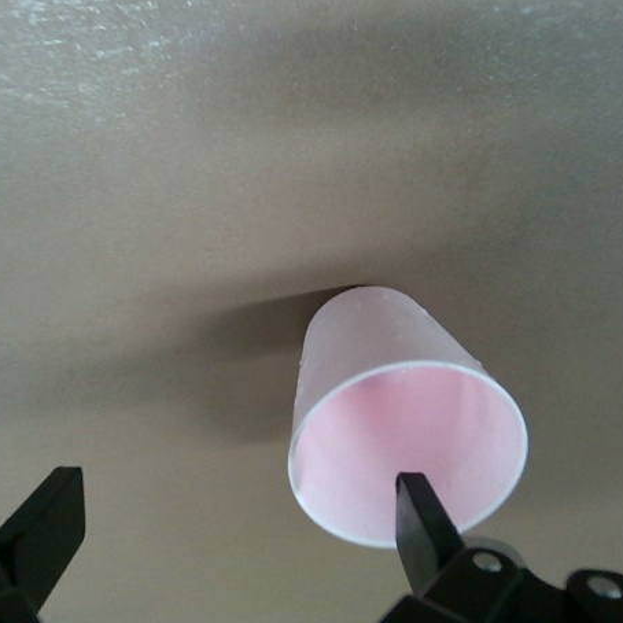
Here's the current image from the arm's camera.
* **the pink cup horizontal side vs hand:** right
